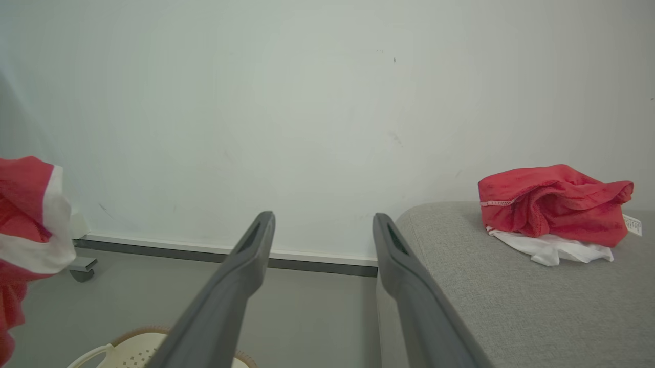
Would you say the point at <516, 72> or the point at <525, 331> is farther from the camera?
The point at <516, 72>
Of the point at <422, 291> and the point at <139, 240>, which has the smaller depth?
The point at <422, 291>
How far back from the lens is the point at <571, 139>, in millimetres?
529 mm
The point at <533, 201> or the point at <225, 132>: which one is nearer the camera?
The point at <533, 201>
What's the 3D distance the point at <139, 240> to the point at <571, 139>, in millimetres?
1254 mm
